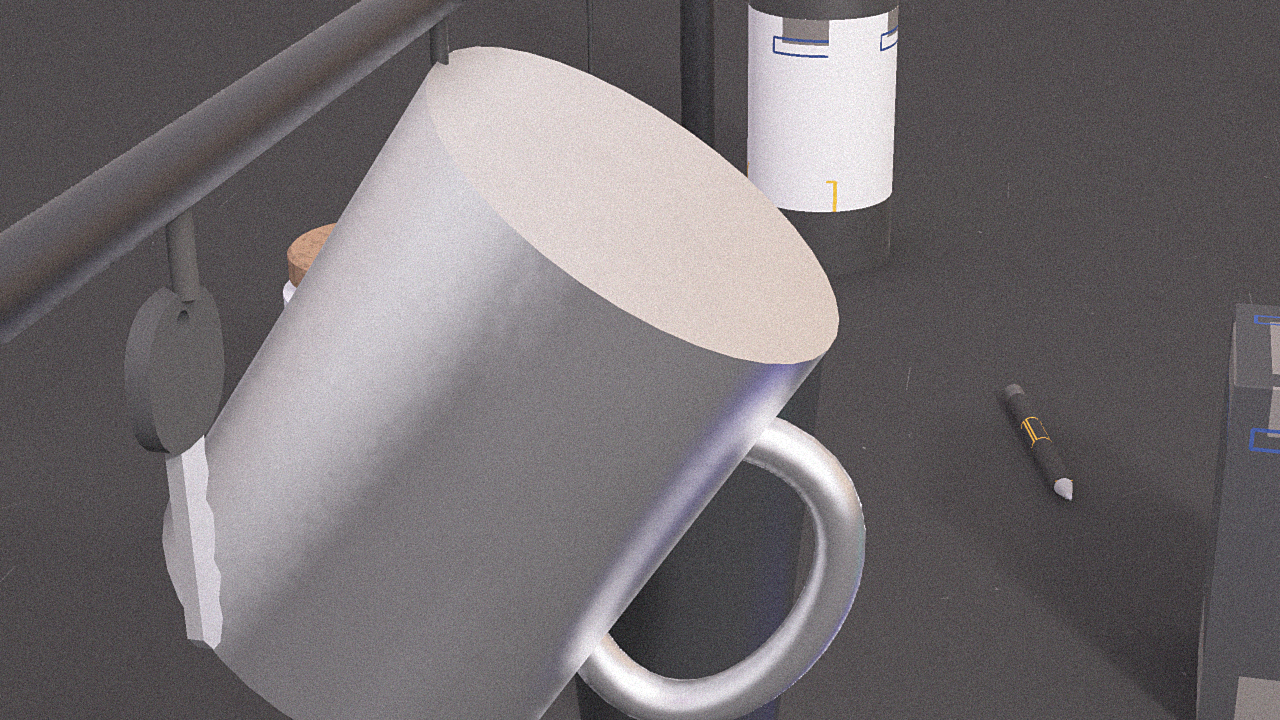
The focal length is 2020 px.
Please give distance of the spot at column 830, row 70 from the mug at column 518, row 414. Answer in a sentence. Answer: That's roughly 848 millimeters.
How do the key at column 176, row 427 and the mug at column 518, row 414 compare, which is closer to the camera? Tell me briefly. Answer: The key, it seems.
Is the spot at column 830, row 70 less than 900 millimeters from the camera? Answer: No.
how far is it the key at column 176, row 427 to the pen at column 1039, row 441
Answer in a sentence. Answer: That's roughly 745 millimeters.
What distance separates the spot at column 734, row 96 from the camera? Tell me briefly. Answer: Maybe 1581 millimeters.
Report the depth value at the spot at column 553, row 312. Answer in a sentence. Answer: The depth is 335 millimeters.
